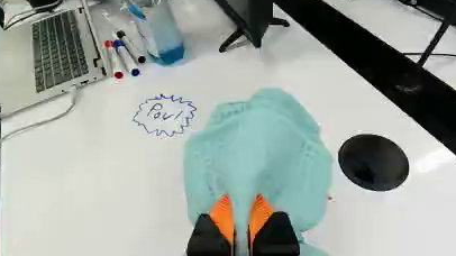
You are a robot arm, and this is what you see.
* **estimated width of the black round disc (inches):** 4
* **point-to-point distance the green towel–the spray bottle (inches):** 15
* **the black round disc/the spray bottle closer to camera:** black round disc
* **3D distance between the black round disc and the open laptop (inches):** 26
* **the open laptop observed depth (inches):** 23
